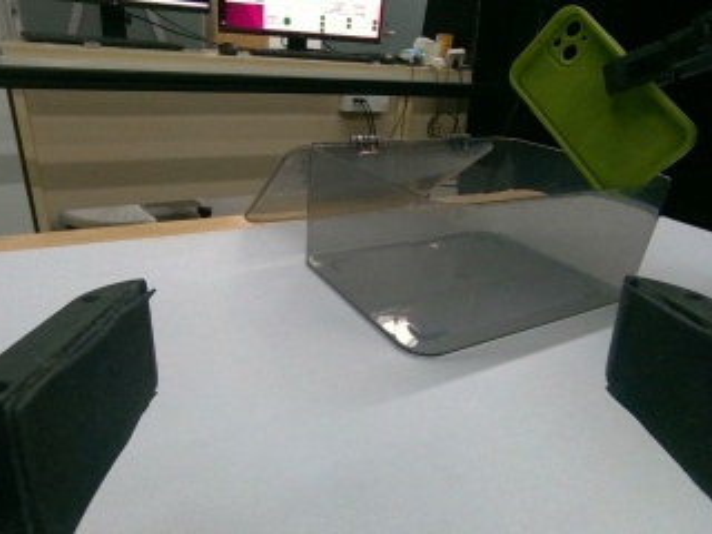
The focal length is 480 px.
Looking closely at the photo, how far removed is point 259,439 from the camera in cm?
22.2

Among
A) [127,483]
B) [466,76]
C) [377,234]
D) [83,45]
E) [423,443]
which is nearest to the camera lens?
[127,483]

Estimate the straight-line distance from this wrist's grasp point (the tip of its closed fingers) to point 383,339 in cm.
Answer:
20.1

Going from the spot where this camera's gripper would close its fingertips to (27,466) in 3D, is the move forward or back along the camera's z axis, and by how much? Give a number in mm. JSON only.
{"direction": "back", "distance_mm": 54}

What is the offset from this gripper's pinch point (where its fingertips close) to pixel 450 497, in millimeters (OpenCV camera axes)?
(36, 89, 90)

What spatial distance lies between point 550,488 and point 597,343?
0.146 meters

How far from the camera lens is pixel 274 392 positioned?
254 millimetres

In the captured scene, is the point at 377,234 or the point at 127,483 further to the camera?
the point at 377,234

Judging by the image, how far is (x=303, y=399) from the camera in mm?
251

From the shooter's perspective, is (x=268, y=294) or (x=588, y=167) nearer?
(x=268, y=294)

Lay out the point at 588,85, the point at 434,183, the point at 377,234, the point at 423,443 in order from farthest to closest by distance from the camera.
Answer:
the point at 434,183 → the point at 588,85 → the point at 377,234 → the point at 423,443

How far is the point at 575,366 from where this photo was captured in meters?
0.304

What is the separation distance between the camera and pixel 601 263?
0.350 meters

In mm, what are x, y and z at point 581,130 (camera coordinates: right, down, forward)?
(183, -111, 402)

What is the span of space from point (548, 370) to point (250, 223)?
0.325 meters

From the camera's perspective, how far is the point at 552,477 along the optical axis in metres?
0.220

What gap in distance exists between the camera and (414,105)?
1592mm

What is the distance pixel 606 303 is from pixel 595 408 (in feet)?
0.452

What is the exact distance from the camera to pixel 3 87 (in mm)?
857

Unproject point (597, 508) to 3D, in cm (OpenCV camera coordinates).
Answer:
(10.1, 10.1, 20.6)

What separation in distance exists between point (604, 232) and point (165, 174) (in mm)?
1302

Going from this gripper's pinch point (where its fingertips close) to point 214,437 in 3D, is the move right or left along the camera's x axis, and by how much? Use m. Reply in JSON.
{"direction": "left", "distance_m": 0.069}

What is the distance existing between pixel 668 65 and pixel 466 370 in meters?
0.251

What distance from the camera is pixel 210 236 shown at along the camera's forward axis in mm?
443

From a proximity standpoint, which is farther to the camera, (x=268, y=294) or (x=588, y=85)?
(x=588, y=85)

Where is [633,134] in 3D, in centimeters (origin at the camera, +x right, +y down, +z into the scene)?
(20.7, -9.9, 37.2)

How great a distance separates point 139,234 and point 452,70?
1.473 metres
